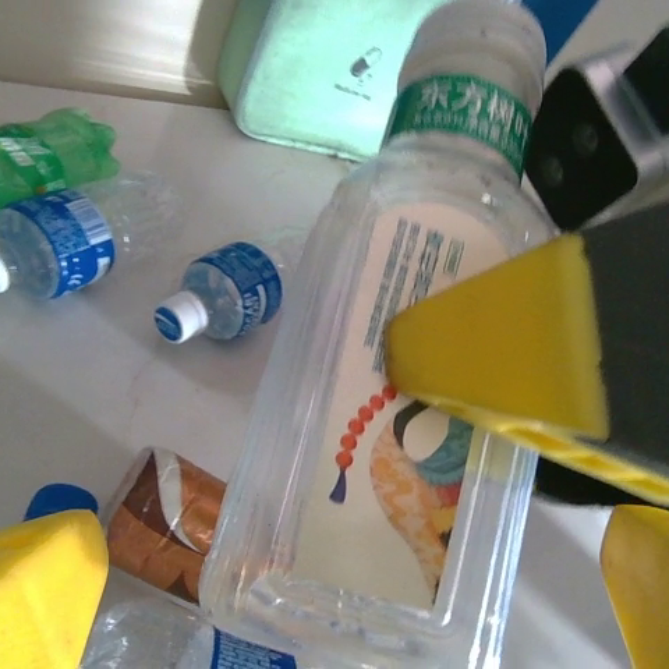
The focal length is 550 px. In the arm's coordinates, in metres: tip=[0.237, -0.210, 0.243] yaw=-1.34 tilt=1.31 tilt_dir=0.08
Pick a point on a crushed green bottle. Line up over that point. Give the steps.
Crushed green bottle: pixel (21, 154)
Spot straight below the gripper: (342, 547)
Offset right in the picture ~ -0.159 m
Offset up in the picture ~ 0.303 m
Picture right, in the arm's axes = (cos(yaw), sin(yaw)) = (cos(-1.34), sin(-1.34)) = (0.229, -0.973)
Picture up, in the arm's axes = (-sin(yaw), cos(yaw)) = (0.973, 0.229)
Move = offset right * picture right + offset up * picture up = -0.159 * (0.229, -0.973) + 0.303 * (0.973, 0.229) = (0.258, 0.224) m
New position = tip + move = (0.237, -0.210) + (0.258, 0.224) = (0.495, 0.014) m
Length of the move = sqrt(0.258**2 + 0.224**2) = 0.342 m
Already lined up (within 0.02 m)? 0.342 >= 0.02, so no
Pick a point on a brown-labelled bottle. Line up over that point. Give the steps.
Brown-labelled bottle: pixel (176, 510)
Spot straight below the gripper: (342, 547)
Offset right in the picture ~ -0.002 m
Offset up in the picture ~ 0.087 m
Picture right, in the arm's axes = (cos(yaw), sin(yaw)) = (cos(-1.34), sin(-1.34)) = (0.229, -0.973)
Picture up, in the arm's axes = (-sin(yaw), cos(yaw)) = (0.973, 0.229)
Move = offset right * picture right + offset up * picture up = -0.002 * (0.229, -0.973) + 0.087 * (0.973, 0.229) = (0.084, 0.022) m
New position = tip + move = (0.237, -0.210) + (0.084, 0.022) = (0.321, -0.188) m
Length of the move = sqrt(0.084**2 + 0.022**2) = 0.087 m
Already lined up (within 0.02 m)? 0.087 >= 0.02, so no
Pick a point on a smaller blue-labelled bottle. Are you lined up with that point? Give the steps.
Smaller blue-labelled bottle: pixel (229, 290)
Spot straight below the gripper: (342, 547)
Offset right in the picture ~ -0.002 m
Offset up in the picture ~ 0.253 m
Picture right, in the arm's axes = (cos(yaw), sin(yaw)) = (cos(-1.34), sin(-1.34)) = (0.229, -0.973)
Picture up, in the arm's axes = (-sin(yaw), cos(yaw)) = (0.973, 0.229)
Move = offset right * picture right + offset up * picture up = -0.002 * (0.229, -0.973) + 0.253 * (0.973, 0.229) = (0.246, 0.060) m
New position = tip + move = (0.237, -0.210) + (0.246, 0.060) = (0.483, -0.150) m
Length of the move = sqrt(0.246**2 + 0.060**2) = 0.253 m
Lined up (within 0.02 m)? 0.253 >= 0.02, so no
